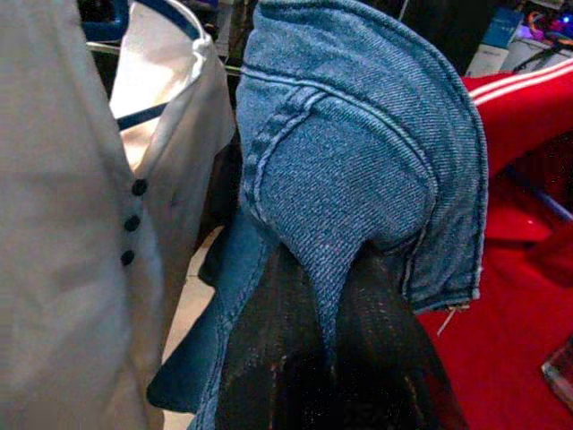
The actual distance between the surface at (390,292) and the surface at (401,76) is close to 0.055 metres.
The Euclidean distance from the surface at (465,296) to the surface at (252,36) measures 0.108 metres.
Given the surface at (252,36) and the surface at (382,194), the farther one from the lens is the surface at (252,36).
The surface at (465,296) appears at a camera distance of 0.114 metres.
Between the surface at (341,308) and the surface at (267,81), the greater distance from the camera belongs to the surface at (267,81).
